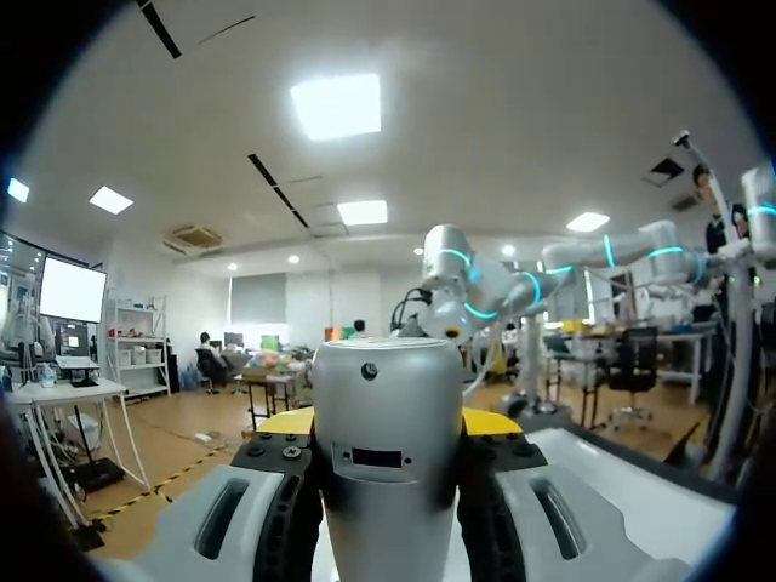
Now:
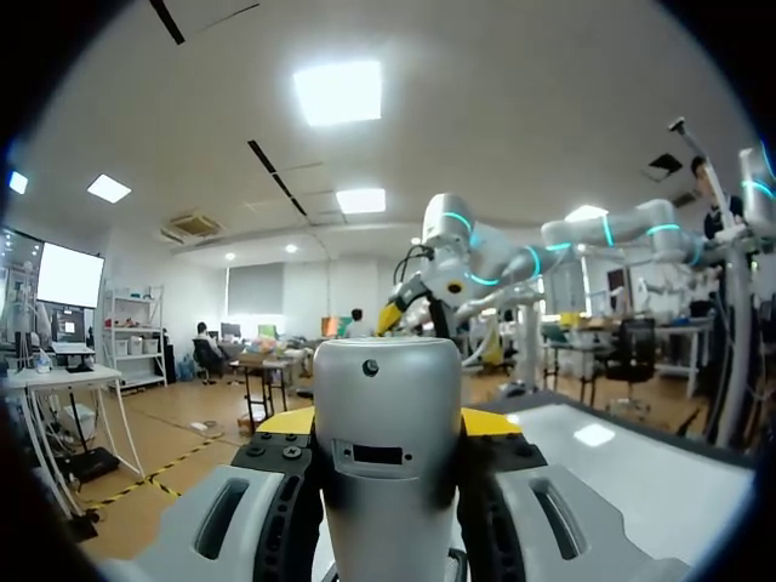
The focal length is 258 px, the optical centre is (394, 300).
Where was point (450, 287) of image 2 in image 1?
[447, 333]
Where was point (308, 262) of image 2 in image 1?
[311, 273]
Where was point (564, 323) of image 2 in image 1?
[567, 330]
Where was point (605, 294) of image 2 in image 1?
[608, 300]
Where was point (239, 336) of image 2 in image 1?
[242, 346]
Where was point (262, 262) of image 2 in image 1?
[265, 273]
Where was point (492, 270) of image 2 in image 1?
[491, 304]
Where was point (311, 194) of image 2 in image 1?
[312, 206]
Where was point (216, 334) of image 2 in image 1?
[219, 343]
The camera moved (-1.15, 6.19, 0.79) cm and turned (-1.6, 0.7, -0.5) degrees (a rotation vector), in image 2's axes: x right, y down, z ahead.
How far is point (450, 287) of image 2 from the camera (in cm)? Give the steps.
In image 1: (447, 333)
Lens distortion: small
Corrected for the turn = (447, 333) rotated by (1.6, -0.7, 0.5) degrees = (443, 326)
Parallax in y = 326 - 287 = 39 px
Pixels from centre = 326 - 300 = 26 px
Depth = (focal length × move down - pixels from centre × move ahead) / parallax = (258 × 6.19 - 26 × 0.79) / 39 = (1597.02 - 20.54) / 39 = 1576.48 / 39 = 40.4 cm
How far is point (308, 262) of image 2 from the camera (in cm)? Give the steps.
In image 1: (311, 273)
Lens distortion: small
Corrected for the turn = (311, 273) rotated by (1.6, -0.7, 0.5) degrees = (307, 265)
Parallax in y = 265 - 262 = 3 px, too small to triangulate
Estimated depth ≈ 496.5 cm
